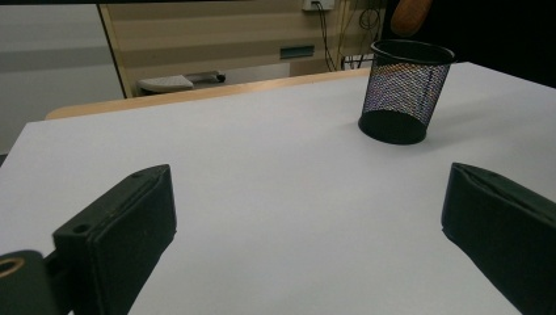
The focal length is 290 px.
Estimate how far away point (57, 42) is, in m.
1.084
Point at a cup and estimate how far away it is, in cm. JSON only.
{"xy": [412, 62], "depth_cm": 28.0}
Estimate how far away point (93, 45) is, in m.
1.144
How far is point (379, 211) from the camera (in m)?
0.240
